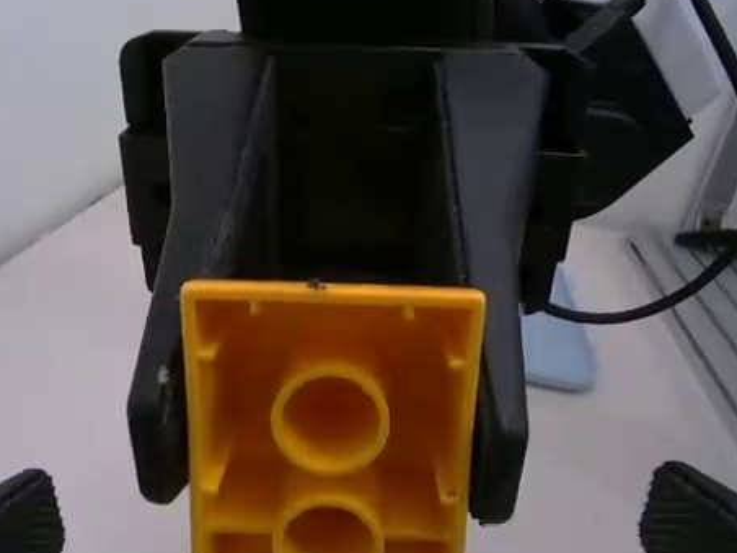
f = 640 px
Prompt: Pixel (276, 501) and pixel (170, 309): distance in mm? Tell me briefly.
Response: Approximately 25 millimeters.

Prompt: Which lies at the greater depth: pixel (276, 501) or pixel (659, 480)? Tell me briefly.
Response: Pixel (659, 480).

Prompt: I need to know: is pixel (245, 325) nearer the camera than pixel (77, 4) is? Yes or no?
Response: yes

